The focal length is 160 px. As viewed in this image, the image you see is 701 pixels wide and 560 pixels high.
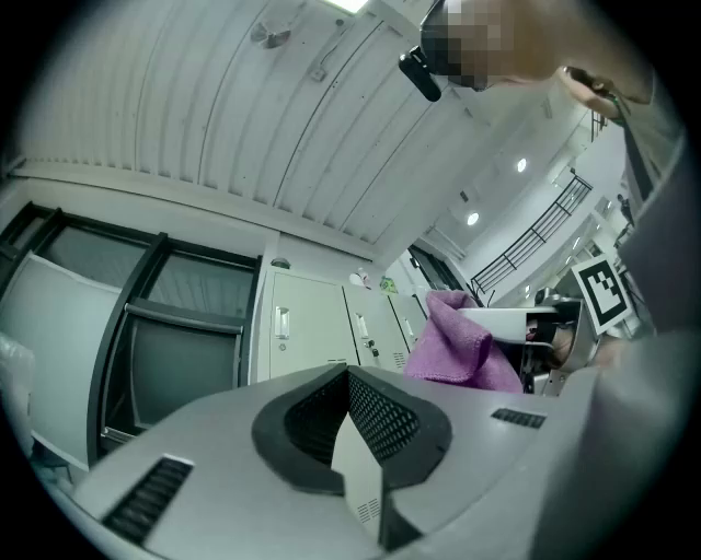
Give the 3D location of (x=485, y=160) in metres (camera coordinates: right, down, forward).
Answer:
(1.319, -1.173, 1.121)

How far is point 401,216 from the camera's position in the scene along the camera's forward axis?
1698mm

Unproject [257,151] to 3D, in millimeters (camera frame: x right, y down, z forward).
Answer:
(-708, -992, 978)

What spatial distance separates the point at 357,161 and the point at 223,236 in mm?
1294

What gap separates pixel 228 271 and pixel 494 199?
279.42 inches

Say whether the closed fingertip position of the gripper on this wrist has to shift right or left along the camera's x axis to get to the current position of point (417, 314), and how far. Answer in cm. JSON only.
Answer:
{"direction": "right", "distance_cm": 39.8}

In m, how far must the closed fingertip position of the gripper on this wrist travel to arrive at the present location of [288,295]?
0.497

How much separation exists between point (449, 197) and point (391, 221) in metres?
0.670

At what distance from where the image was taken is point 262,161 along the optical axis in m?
1.048

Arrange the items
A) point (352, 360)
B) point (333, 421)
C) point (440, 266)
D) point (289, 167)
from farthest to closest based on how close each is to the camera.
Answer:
point (440, 266)
point (289, 167)
point (352, 360)
point (333, 421)

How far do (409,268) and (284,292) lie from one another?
91.97 inches

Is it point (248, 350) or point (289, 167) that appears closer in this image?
point (248, 350)

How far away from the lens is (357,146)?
1.127 metres

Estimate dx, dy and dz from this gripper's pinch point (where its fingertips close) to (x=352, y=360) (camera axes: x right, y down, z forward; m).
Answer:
(-0.002, 0.220, 0.419)

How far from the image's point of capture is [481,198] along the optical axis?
4135mm

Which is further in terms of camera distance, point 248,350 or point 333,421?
point 248,350

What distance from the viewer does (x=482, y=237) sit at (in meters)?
5.273

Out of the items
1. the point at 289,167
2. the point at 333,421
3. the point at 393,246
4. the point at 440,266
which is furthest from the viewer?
the point at 440,266

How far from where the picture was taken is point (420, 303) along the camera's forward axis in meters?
1.039

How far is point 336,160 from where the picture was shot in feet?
3.917

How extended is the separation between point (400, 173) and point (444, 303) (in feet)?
5.374

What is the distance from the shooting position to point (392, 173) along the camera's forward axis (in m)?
1.360

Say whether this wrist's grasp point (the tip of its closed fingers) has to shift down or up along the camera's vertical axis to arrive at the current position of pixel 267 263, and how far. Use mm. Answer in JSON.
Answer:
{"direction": "up", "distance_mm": 177}

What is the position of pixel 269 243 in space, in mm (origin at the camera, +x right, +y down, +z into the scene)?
(-643, -297, 1233)

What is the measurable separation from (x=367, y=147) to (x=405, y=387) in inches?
62.32

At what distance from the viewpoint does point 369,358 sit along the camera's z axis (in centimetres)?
55.8

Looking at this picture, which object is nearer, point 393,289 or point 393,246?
point 393,289
